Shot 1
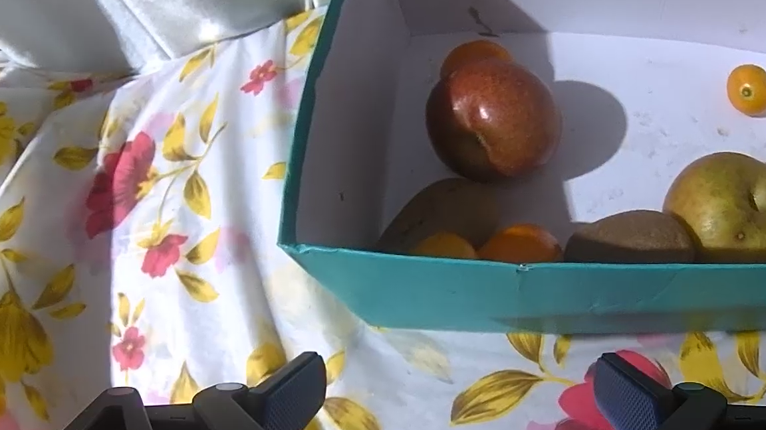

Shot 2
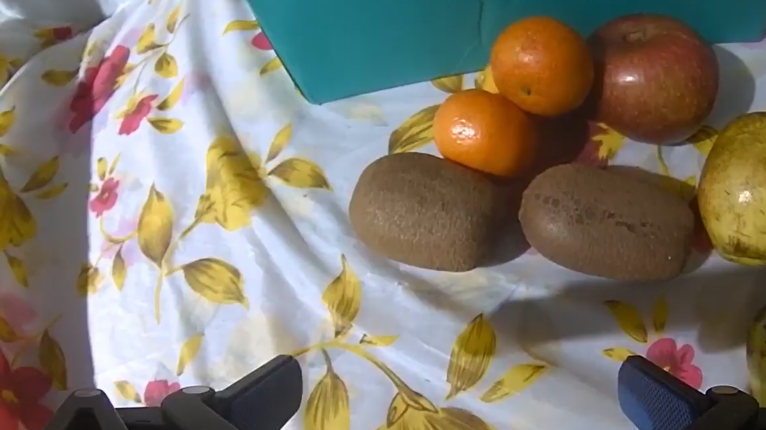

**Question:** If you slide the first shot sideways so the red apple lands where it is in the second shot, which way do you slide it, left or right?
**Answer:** right

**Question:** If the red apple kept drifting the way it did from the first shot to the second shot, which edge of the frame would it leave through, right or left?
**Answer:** right

